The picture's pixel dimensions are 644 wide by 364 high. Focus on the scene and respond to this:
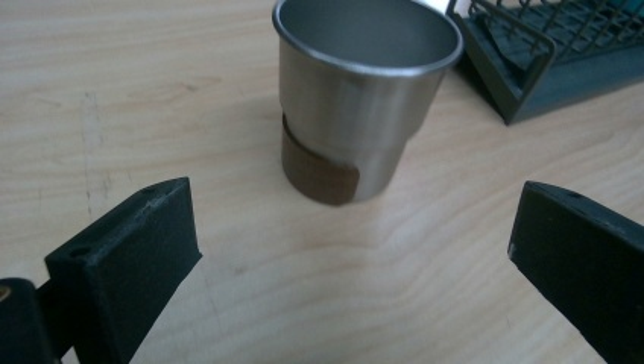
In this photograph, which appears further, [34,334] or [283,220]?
[283,220]

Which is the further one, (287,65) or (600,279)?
(287,65)

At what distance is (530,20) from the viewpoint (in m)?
0.261

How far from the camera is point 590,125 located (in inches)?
9.90

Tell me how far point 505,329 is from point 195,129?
0.646 feet

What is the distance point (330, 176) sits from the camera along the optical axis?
160 mm

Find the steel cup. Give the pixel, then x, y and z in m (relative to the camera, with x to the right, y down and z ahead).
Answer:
(363,97), at (0.015, -0.031, 0.119)

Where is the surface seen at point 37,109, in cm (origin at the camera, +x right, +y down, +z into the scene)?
(-17.4, -4.4, 20.0)

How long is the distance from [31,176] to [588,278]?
0.755ft

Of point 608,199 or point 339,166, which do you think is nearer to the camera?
point 339,166

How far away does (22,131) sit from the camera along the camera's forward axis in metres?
0.188

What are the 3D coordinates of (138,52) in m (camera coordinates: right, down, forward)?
(-0.140, -0.100, 0.250)

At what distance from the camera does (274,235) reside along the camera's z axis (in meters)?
0.164

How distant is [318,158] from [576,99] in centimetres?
23.5

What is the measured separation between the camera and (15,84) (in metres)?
0.212

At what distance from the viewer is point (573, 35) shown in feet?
0.842

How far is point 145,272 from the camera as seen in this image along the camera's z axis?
0.067 metres

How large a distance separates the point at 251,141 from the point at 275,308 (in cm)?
10.3
